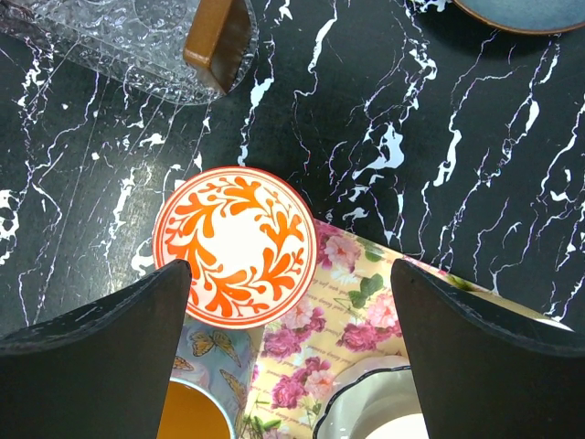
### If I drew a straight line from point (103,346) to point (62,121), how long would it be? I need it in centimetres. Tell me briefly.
Taking depth into account, point (103,346) and point (62,121) are 30.2 cm apart.

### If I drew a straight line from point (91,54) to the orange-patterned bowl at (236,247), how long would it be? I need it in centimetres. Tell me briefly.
Taking depth into account, point (91,54) and the orange-patterned bowl at (236,247) are 20.8 cm apart.

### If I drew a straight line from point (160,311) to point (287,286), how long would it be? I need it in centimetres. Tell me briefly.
Taking depth into account, point (160,311) and point (287,286) are 16.0 cm apart.

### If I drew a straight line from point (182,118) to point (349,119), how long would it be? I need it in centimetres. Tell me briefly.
Taking depth into account, point (182,118) and point (349,119) are 14.6 cm apart.

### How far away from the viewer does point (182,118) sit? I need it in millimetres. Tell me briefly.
Point (182,118) appears at a camera distance of 311 mm.

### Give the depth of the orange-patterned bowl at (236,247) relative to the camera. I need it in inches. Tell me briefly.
From the lens, the orange-patterned bowl at (236,247) is about 11.6 in away.

